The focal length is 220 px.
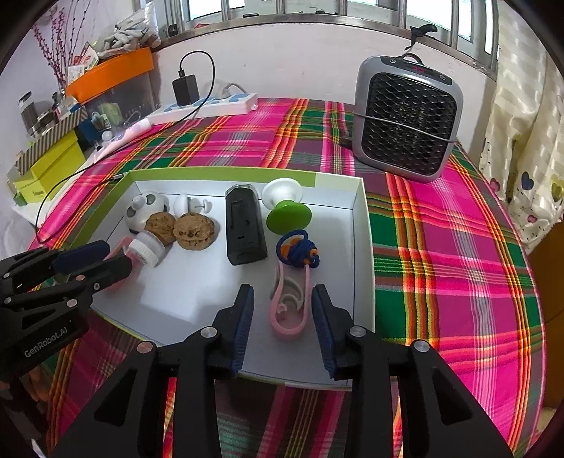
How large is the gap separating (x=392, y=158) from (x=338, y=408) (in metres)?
0.229

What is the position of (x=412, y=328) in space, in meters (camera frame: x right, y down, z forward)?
(0.089, 0.062, 0.118)

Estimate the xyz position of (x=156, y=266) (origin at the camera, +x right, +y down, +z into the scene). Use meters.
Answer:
(-0.102, 0.025, 0.156)

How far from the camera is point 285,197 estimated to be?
16.1 centimetres

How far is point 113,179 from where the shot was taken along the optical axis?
9.51 inches

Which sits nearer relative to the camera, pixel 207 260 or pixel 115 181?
pixel 207 260

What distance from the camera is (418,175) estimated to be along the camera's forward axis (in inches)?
7.86

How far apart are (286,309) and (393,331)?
0.241ft

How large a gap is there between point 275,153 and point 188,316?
207 millimetres

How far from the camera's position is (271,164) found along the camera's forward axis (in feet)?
0.769

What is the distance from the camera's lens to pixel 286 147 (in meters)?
0.263

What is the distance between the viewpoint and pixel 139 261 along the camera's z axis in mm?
159

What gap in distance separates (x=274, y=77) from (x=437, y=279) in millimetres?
529

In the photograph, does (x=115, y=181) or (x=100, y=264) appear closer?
(x=100, y=264)

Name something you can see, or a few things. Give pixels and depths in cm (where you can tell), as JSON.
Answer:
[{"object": "tray", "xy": [360, 226]}, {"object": "counter", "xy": [458, 247], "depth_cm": 15.6}]

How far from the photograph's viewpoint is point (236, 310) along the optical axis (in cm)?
9.3

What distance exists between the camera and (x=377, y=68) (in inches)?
5.67

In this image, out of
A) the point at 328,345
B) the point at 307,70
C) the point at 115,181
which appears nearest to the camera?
the point at 328,345
